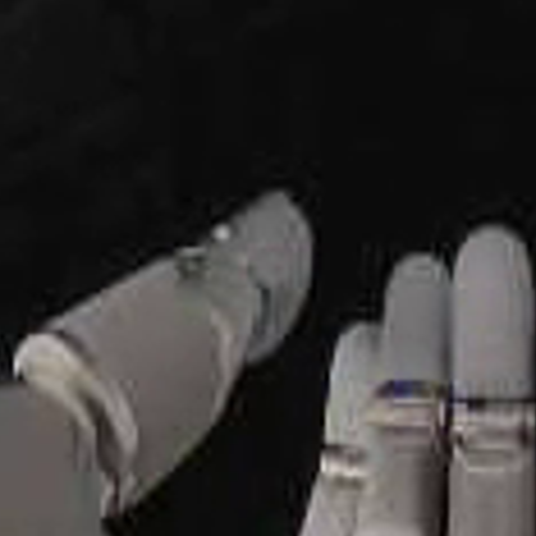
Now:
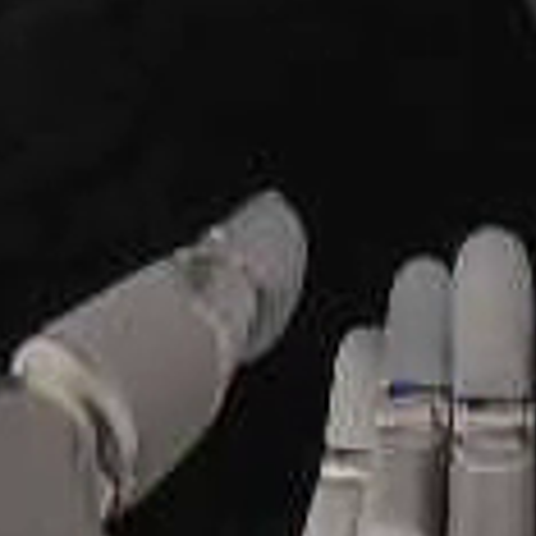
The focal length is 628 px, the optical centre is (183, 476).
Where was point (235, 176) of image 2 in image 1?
[242, 172]
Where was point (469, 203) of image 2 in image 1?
[476, 196]
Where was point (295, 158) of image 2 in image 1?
[303, 152]
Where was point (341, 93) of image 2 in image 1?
[349, 77]
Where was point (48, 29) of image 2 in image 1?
[50, 21]
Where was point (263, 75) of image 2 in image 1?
[269, 61]
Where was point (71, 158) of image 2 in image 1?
[76, 150]
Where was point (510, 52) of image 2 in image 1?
[521, 30]
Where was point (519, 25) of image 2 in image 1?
[530, 2]
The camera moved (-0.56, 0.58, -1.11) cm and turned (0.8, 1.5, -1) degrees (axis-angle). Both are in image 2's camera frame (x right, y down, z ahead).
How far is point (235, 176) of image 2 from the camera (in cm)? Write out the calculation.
Same point in image 1: (242, 172)
Lens distortion: too large to triangulate
Estimated depth ≈ 72.6 cm
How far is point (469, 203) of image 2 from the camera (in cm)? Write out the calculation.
Same point in image 1: (476, 196)
Lens distortion: too large to triangulate
Estimated depth ≈ 60.6 cm
